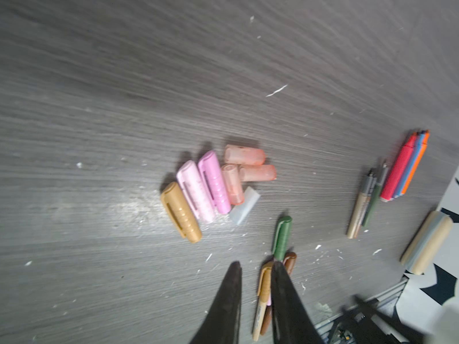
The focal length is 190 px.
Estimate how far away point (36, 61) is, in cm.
10.4
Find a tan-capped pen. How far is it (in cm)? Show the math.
Position in the image: (174, 202)
Edges: (170, 219), (190, 209)
Apparent span = √((190 − 170)² + (219 − 209)²) = 22 px
Real span ≈ 1.9 cm
Depth = focal length × real span ÷ apparent span = 190 × 1.9 ÷ 22 = 16.4 cm
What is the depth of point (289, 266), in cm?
26.9
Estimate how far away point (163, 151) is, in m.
0.150
